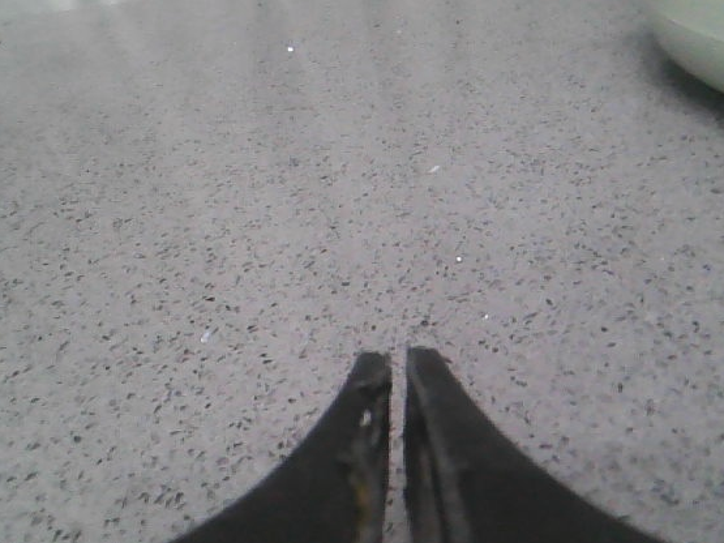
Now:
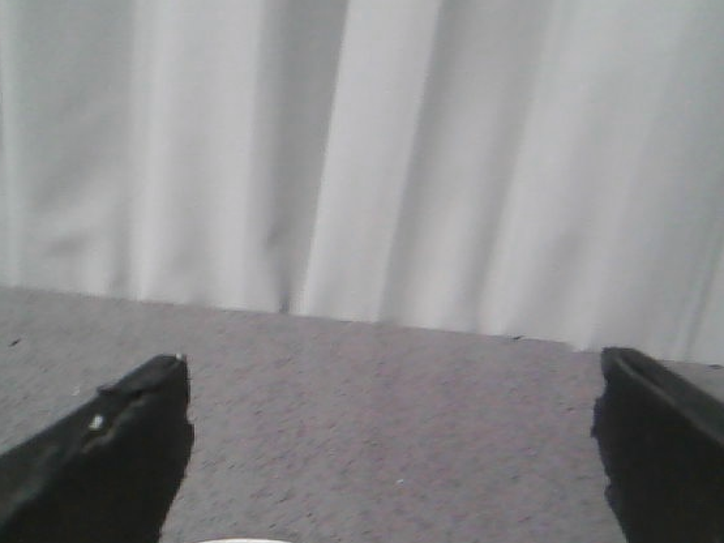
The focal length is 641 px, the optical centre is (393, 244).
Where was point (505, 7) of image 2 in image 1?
out of view
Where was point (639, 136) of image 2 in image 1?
out of view
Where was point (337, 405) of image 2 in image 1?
[324, 11]
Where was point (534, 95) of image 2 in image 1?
out of view
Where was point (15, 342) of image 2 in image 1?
out of view
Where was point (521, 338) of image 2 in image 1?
out of view
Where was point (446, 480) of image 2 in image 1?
[443, 22]
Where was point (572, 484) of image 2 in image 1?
[572, 0]
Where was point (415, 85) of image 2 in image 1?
out of view
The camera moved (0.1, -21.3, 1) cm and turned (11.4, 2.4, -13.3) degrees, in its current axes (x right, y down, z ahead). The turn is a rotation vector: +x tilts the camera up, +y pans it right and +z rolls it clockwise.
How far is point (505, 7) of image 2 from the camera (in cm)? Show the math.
Same point in image 1: out of view, so can't triangulate
Depth ≈ 52.6 cm
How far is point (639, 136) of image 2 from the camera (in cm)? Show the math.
Same point in image 1: out of view, so can't triangulate
Depth ≈ 53.3 cm
